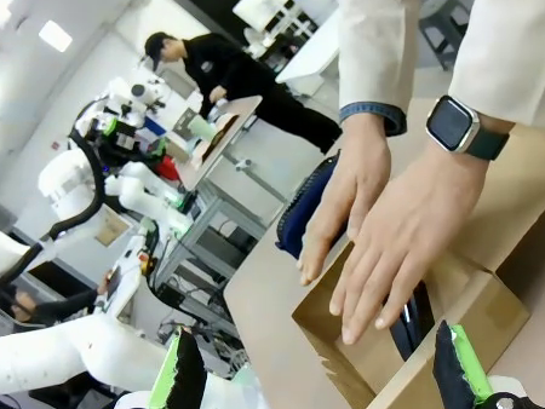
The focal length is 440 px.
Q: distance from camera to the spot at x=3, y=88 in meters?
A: 3.38 m.
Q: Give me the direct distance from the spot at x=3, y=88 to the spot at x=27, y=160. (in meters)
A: 2.17 m.
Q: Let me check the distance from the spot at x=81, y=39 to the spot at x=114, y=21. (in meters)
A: 0.76 m.
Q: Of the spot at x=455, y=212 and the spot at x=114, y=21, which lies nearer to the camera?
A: The spot at x=455, y=212.
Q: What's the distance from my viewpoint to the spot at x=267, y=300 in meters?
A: 0.85 m.
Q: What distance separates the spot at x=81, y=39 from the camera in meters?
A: 4.68 m.
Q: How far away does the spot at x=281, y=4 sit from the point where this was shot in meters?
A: 4.56 m.
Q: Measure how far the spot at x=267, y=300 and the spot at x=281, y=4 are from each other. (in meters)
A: 4.43 m.
